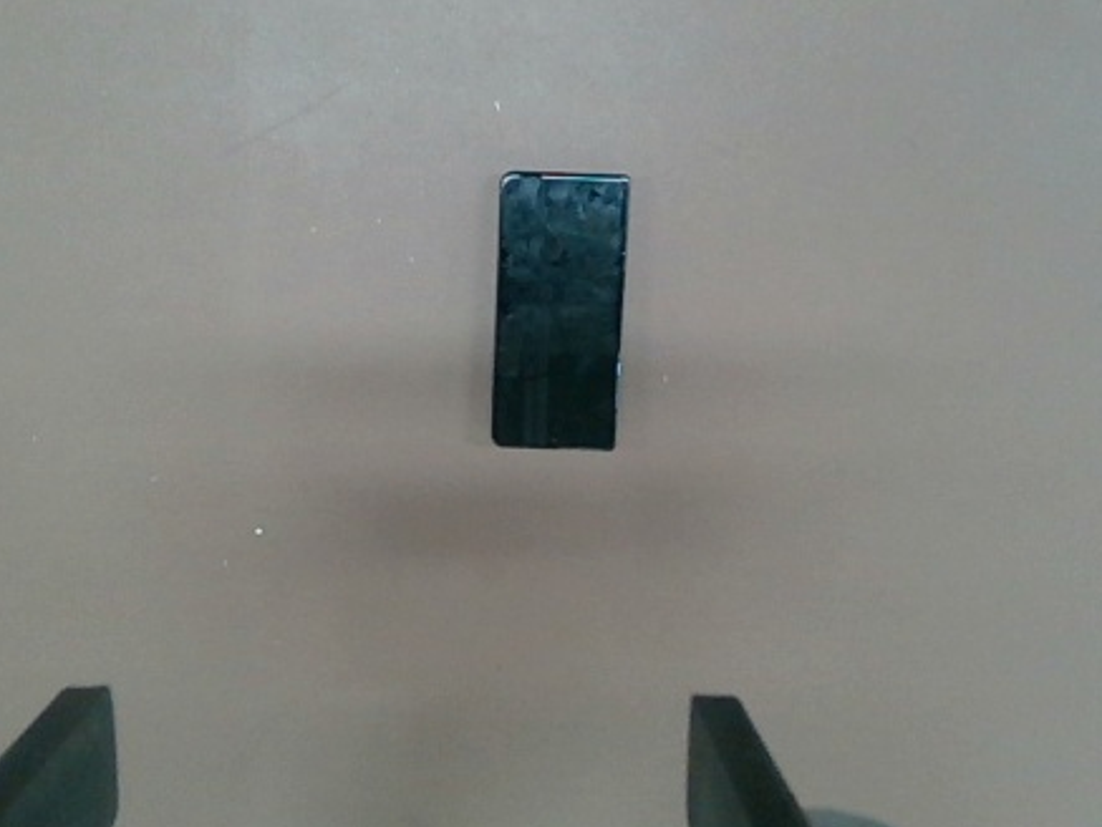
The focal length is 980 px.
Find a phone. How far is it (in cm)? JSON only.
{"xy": [561, 220], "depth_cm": 55.0}
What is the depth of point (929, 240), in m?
0.555
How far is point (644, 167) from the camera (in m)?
0.548
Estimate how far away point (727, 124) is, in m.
0.544
